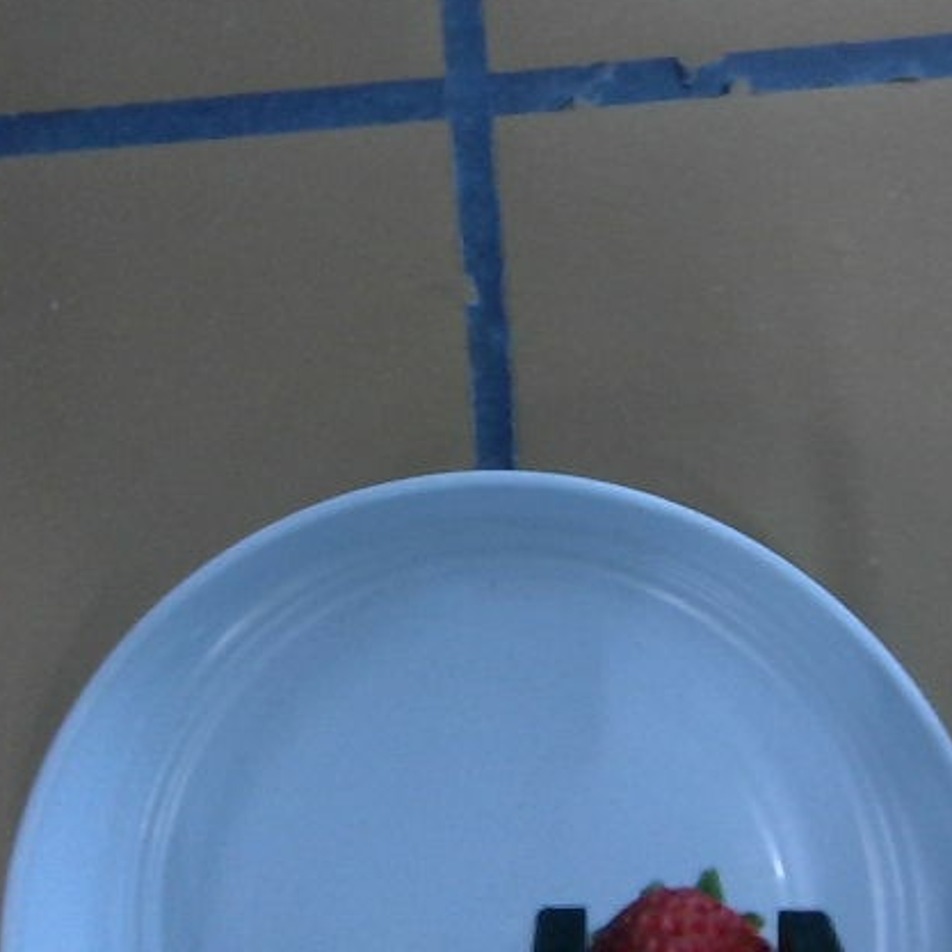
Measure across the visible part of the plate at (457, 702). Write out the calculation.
Actual size ≈ 17.2 cm
Edge pixels: (74, 712), (930, 712)
Size in pixels = 930 - 74 = 856 px
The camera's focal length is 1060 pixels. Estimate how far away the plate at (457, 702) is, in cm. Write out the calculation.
Depth = focal length × actual size / size in pixels = 1060 × 17.2 / 856 = 21.3 cm
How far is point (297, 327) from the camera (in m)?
0.24
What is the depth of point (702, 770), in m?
0.23
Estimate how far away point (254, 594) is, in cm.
22.1
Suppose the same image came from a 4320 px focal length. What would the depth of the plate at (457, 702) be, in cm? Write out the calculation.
Depth = focal length × actual size / size in pixels = 4320 × 17.2 / 856 = 86.8 cm
